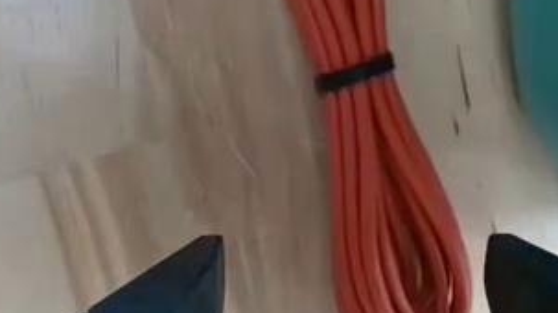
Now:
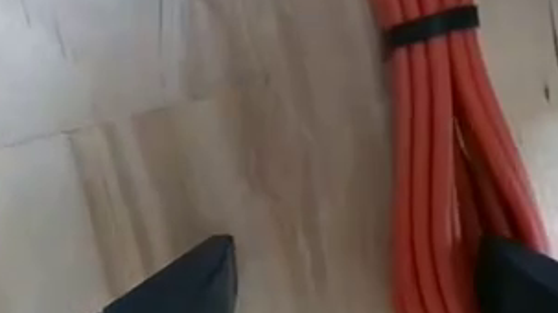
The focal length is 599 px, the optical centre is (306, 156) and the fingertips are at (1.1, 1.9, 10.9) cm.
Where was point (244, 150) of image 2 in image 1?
[192, 184]
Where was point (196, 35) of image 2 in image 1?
[148, 86]
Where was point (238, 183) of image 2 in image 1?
[187, 213]
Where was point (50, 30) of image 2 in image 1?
[21, 83]
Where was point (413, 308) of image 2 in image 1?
[352, 308]
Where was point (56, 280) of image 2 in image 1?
[30, 298]
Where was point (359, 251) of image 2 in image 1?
[294, 262]
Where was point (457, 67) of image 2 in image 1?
[378, 107]
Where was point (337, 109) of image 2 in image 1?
[274, 148]
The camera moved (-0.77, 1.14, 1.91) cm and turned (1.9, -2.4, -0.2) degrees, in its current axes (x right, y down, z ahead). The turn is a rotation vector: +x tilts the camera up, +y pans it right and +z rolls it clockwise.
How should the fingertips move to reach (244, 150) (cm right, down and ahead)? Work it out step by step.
Match in image 1: (192, 184)
Lens distortion: small
Without the rotation = (192, 184) rotated by (-1.9, 2.4, 0.2) degrees = (217, 203)
Parallax in y = 203 - 150 = 53 px
Pixels from centre = 203 - 156 = 47 px
Depth = (focal length * move down - pixels from centre * move ahead) / parallax = (599 * 1.14 - 47 * 1.91) / 53 = (682.86 - 89.77) / 53 = 593.09 / 53 = 11.2 cm
Right of the camera = (x - centre x) * depth / focal length = (244 - 306) * 11.2 / 599 = -1.2 cm
Down from the camera = (y - centre y) * depth / focal length = (150 - 156) * 11.2 / 599 = -0.1 cm
Offset = (right, down, depth) - fingertips = (-1.2, -0.1, 11.2) - (1.1, 1.9, 10.9) = (-2.3, -2.0, 0.3) cm
Would the fingertips close on that exact spot? maybe
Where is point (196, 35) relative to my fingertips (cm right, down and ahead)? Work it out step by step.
Match in image 1: (148, 86)
Lens distortion: small
Without the rotation = (148, 86) rotated by (-1.9, 2.4, 0.2) degrees = (175, 106)
Parallax in y = 106 - 35 = 71 px
Pixels from centre = 106 - 156 = -50 px
Depth = (focal length * move down - pixels from centre * move ahead) / parallax = (599 * 1.14 - (-50) * 1.91) / 71 = (682.86 - (-95.5)) / 71 = 778.36 / 71 = 11.0 cm
Right of the camera = (x - centre x) * depth / focal length = (196 - 306) * 11.0 / 599 = -2.0 cm
Down from the camera = (y - centre y) * depth / focal length = (35 - 156) * 11.0 / 599 = -2.2 cm
Offset = (right, down, depth) - fingertips = (-2.0, -2.2, 11.0) - (1.1, 1.9, 10.9) = (-3.1, -4.1, 0.1) cm
Would the fingertips close on that exact spot? no
